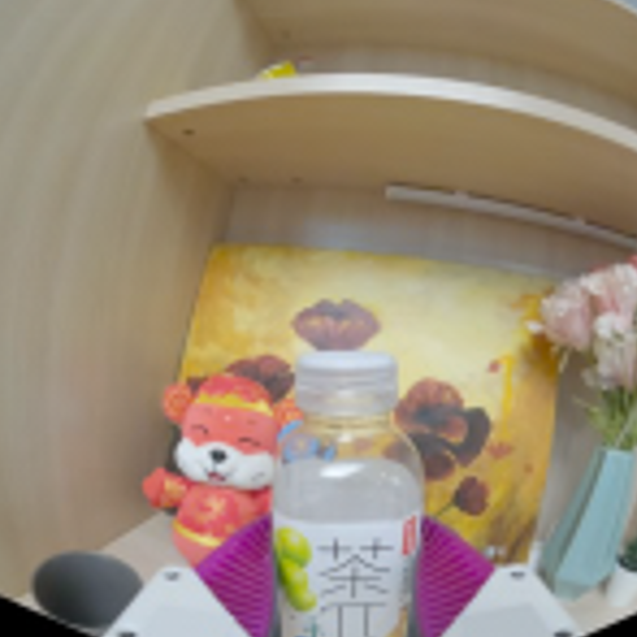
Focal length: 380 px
### Which is nearer in depth, the point at column 236, row 114 or the point at column 530, row 301?
The point at column 236, row 114 is nearer.

### Which one is deeper in the image, the point at column 67, row 283 or the point at column 270, row 184?
The point at column 270, row 184 lies farther out.

### Depth reading at the point at column 474, row 166 (cm)?
39.1 cm.

### What depth would a depth sensor at the camera report for the point at column 543, row 517 (cm)?
I'd estimate 42.9 cm.

### How far from the point at column 474, row 166 is the point at column 530, row 301 (cm)?
Somewhere around 18.4 cm.

### How far is the point at column 357, row 231 from where the picture was taken (cm)?
The depth is 53.6 cm.

